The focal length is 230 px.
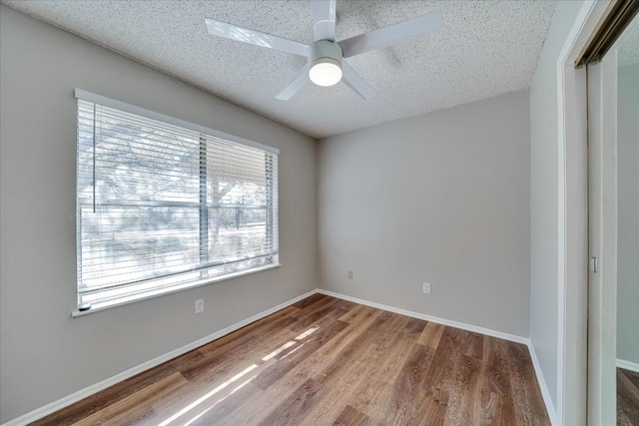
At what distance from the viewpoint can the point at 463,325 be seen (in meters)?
2.46

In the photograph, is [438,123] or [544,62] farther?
[438,123]

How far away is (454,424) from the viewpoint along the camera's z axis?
1370 mm

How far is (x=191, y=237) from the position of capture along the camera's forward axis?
2.14 m

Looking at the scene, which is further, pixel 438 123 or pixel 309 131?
pixel 309 131

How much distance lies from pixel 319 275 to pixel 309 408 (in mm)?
2142

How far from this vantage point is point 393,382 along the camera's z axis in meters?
1.71

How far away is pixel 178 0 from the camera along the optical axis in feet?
4.23

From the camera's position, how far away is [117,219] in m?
1.70

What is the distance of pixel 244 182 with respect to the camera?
8.55 feet

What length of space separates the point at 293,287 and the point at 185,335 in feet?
4.59

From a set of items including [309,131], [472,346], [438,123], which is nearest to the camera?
[472,346]

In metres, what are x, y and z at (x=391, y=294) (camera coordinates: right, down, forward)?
(0.92, 1.04, 2.92)

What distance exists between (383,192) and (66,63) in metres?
2.98

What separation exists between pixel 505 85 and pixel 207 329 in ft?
11.8

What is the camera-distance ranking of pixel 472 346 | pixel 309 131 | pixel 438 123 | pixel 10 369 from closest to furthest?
pixel 10 369 < pixel 472 346 < pixel 438 123 < pixel 309 131

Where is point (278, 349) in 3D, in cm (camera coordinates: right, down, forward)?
(-38, 126, 212)

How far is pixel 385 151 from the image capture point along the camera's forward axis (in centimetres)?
297

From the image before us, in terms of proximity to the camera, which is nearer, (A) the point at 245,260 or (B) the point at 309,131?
(A) the point at 245,260

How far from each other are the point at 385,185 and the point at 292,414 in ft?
8.05

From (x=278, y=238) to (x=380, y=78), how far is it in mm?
2091

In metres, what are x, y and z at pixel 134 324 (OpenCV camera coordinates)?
(-1.42, 0.86, 1.76)

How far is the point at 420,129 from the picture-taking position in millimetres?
2713
